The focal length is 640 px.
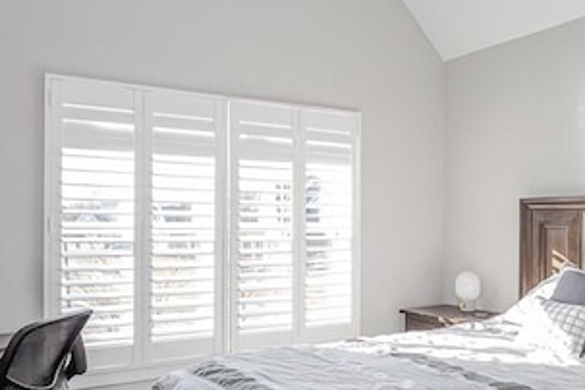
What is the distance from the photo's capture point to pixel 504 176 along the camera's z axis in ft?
14.6

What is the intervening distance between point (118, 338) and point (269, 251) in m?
1.06

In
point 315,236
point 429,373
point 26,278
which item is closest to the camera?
point 429,373

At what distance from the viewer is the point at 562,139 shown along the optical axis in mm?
3959

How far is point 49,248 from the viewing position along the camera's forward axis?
12.2 ft

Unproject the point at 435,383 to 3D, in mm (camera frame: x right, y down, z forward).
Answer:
(557, 734, 2390)

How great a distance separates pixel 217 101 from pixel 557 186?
2260 mm

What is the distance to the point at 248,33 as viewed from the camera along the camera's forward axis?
14.2 ft

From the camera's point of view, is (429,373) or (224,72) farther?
(224,72)

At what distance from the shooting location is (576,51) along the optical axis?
3.87m

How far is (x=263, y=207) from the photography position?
14.1ft

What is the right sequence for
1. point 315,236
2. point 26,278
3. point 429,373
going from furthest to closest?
1. point 315,236
2. point 26,278
3. point 429,373

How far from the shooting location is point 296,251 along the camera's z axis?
4414mm

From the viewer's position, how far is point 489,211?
4593mm

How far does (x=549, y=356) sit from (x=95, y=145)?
2.71 m

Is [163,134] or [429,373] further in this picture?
[163,134]

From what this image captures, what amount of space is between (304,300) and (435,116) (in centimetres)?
184

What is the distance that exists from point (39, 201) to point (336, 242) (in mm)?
1890

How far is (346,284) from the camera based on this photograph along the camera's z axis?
4586mm

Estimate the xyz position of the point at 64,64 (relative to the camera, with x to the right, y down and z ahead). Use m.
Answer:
(-1.23, -0.71, 3.83)

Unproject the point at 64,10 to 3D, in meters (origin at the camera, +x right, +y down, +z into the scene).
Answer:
(-1.23, -1.01, 3.85)

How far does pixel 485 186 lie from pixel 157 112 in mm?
2354

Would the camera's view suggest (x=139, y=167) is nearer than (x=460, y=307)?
Yes
